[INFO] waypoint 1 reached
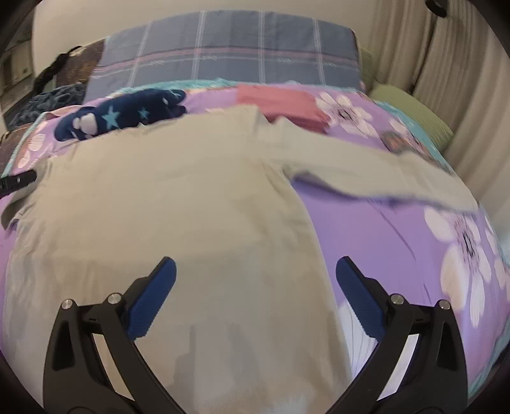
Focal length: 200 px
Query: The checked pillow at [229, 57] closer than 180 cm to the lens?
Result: Yes.
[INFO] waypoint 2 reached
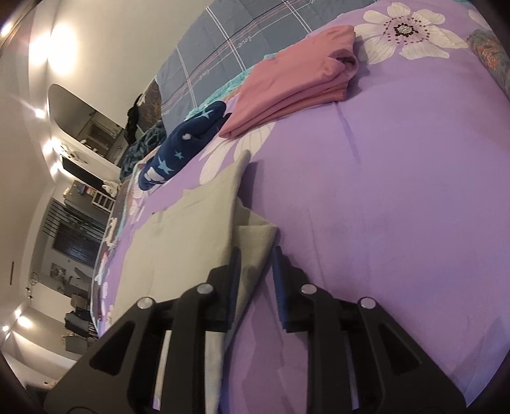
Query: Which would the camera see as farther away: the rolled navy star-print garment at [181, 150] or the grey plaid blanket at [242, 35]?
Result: The grey plaid blanket.
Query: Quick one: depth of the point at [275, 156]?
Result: 17.3 cm.
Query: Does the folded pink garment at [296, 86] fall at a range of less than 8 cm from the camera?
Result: No.
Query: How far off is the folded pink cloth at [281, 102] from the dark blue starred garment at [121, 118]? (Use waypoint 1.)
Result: 37.7 cm.
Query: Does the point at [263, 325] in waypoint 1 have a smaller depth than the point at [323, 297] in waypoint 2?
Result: No.
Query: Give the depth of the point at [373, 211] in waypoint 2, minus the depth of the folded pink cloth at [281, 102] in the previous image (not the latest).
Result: -32.1 cm.
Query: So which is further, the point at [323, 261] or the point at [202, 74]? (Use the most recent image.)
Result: The point at [202, 74].
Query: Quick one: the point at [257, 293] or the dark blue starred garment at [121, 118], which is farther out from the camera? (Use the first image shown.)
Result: The dark blue starred garment at [121, 118].
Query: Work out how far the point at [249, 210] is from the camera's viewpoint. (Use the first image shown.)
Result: 19.4 cm.
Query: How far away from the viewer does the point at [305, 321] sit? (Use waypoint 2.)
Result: 6.4 cm.
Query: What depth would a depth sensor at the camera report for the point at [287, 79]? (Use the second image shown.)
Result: 21.5 cm.
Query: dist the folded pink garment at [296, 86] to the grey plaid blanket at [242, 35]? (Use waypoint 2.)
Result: 73.2 cm.
